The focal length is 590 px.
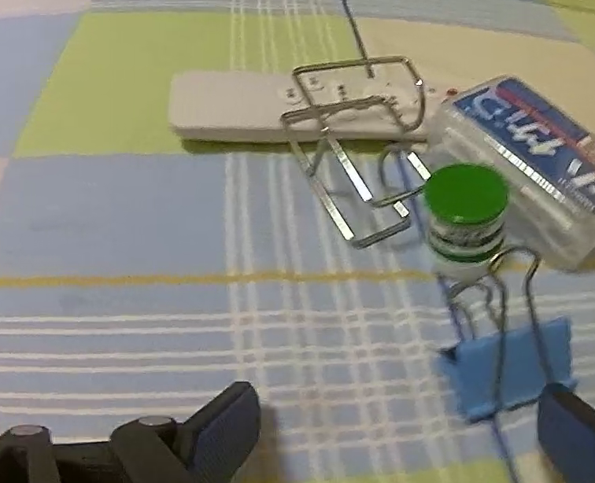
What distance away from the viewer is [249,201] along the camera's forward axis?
0.230 m

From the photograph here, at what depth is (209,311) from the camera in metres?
0.192

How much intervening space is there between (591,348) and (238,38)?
0.252m

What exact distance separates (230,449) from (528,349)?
96mm

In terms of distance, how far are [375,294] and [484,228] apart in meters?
0.044

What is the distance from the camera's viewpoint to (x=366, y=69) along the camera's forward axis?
0.304m

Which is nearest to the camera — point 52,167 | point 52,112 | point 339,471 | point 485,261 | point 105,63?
point 339,471

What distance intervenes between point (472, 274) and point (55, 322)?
14.8 cm

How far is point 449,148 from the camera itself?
232mm

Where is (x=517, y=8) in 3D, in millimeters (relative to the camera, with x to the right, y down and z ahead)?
(162, -181, 402)

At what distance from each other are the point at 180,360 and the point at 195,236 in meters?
0.053

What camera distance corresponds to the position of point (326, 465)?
15.8 centimetres

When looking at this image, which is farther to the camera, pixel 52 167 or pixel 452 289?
pixel 52 167

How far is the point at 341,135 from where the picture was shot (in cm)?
25.2

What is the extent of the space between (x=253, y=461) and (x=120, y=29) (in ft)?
0.881

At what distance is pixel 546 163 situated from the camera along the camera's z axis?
0.208m

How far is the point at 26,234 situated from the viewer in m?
0.209

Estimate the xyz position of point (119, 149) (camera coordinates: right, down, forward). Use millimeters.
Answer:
(-79, -39, 247)

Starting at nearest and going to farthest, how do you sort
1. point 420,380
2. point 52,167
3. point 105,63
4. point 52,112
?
point 420,380
point 52,167
point 52,112
point 105,63

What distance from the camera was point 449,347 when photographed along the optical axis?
0.189 meters

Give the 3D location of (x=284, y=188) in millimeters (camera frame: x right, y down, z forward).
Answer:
(-6, -21, 238)

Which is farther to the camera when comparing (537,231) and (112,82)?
(112,82)

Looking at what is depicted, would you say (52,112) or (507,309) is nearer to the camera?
(507,309)
